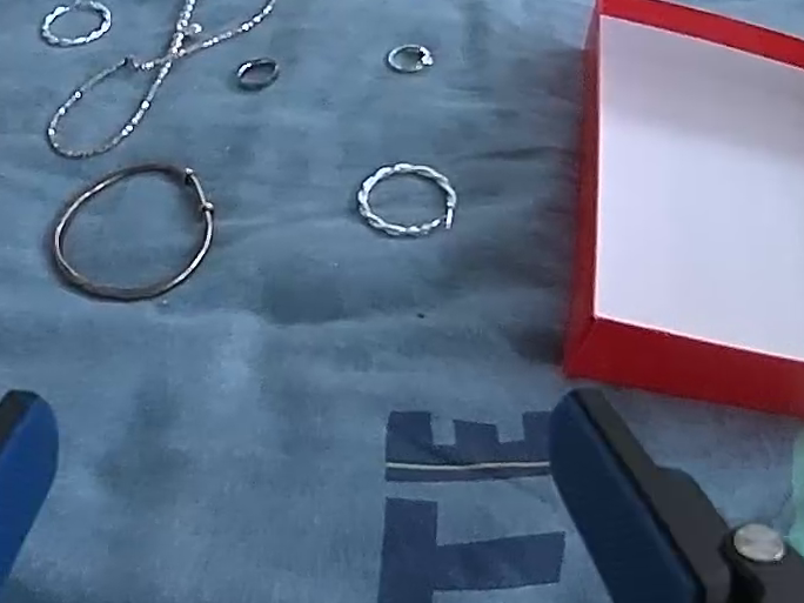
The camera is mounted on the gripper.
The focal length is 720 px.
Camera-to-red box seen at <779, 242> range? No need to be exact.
27 cm.

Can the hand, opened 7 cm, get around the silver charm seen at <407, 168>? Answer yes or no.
Yes.

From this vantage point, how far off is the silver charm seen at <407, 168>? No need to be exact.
30 cm.

